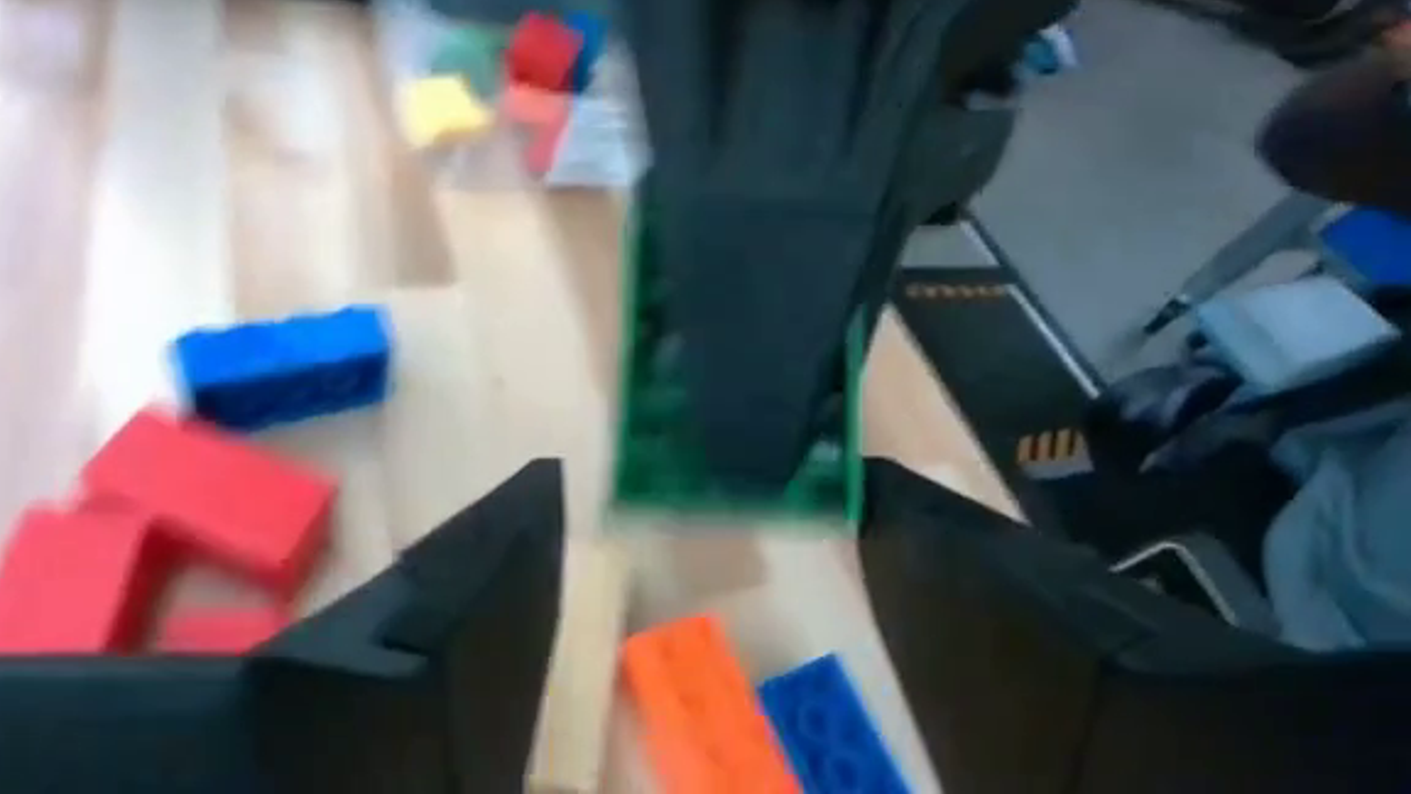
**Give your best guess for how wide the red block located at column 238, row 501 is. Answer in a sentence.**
From the image, the width of the red block located at column 238, row 501 is estimated at 3.2 centimetres.

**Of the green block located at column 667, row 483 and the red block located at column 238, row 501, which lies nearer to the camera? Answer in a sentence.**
Weighing the green block located at column 667, row 483 against the red block located at column 238, row 501 for camera distance, the nearer is the green block.

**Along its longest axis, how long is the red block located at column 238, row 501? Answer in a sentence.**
Physically, the red block located at column 238, row 501 is about 6.4 centimetres in length.

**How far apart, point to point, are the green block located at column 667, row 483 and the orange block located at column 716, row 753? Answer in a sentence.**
The real-world distance between the green block located at column 667, row 483 and the orange block located at column 716, row 753 is approximately 15.9 centimetres.

